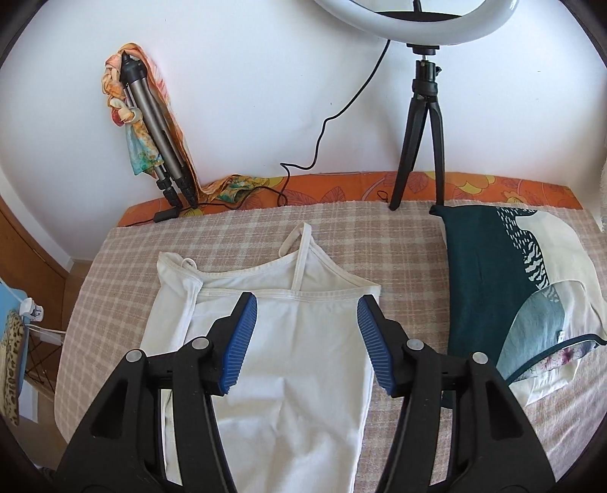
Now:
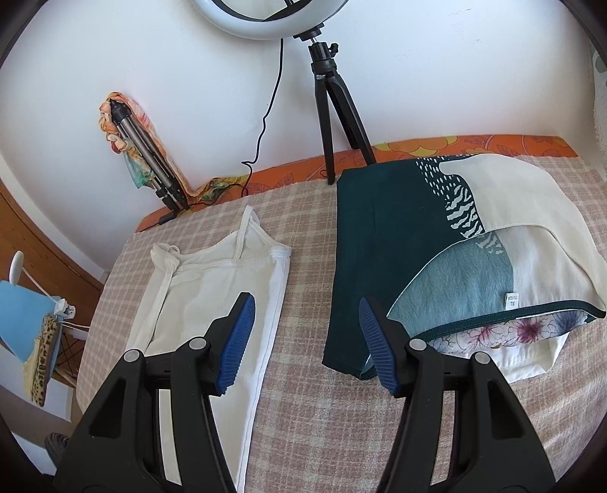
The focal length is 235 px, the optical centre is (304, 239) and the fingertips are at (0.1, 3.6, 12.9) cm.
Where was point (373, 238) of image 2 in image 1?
[482, 287]
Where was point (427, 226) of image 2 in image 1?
[515, 277]
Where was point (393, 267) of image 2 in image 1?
[498, 314]
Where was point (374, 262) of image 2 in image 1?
[485, 311]
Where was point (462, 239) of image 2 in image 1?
[536, 290]
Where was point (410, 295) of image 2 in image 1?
[511, 338]
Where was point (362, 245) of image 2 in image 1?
[474, 293]
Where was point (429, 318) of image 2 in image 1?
[524, 355]
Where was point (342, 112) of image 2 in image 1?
[432, 140]
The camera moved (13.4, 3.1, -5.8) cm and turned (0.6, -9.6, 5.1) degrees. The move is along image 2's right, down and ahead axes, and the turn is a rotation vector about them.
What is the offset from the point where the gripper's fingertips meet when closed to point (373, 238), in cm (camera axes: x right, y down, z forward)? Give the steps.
In image 1: (482, 287)
Lens distortion: too large to triangulate
Estimated depth ≈ 19.4 cm
Right of the camera ≈ 5.9 cm
Down from the camera ≈ 0.0 cm
Offset = (right, down, depth) - fingertips = (5.9, 0.0, 19.4) - (0.1, 3.6, 12.9) = (5.8, -3.6, 6.5) cm
Would the fingertips close on that exact spot? no
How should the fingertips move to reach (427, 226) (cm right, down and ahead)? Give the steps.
In image 1: (515, 277)
Lens distortion: too large to triangulate
Estimated depth ≈ 18.0 cm
Right of the camera ≈ 10.5 cm
Down from the camera ≈ -1.1 cm
Offset = (right, down, depth) - fingertips = (10.5, -1.1, 18.0) - (0.1, 3.6, 12.9) = (10.4, -4.7, 5.1) cm
Would the fingertips close on that exact spot? no
